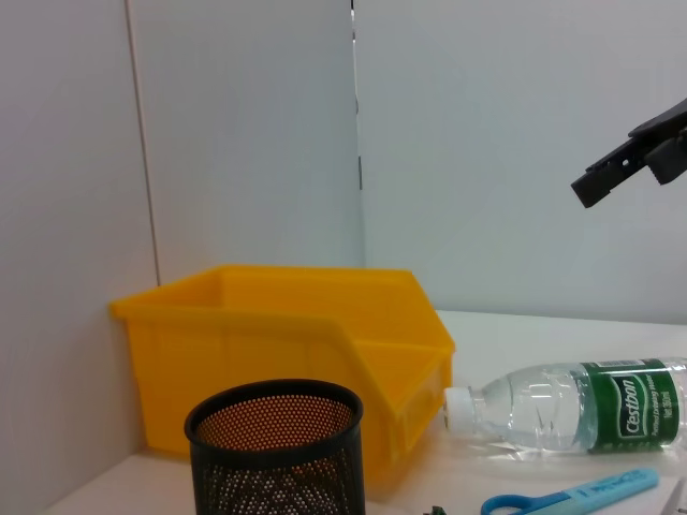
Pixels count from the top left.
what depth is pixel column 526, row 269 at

Around 79.5 cm.

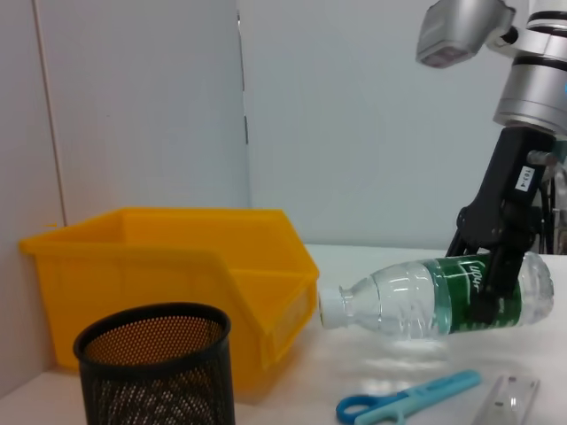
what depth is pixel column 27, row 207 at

Around 45.4 cm.

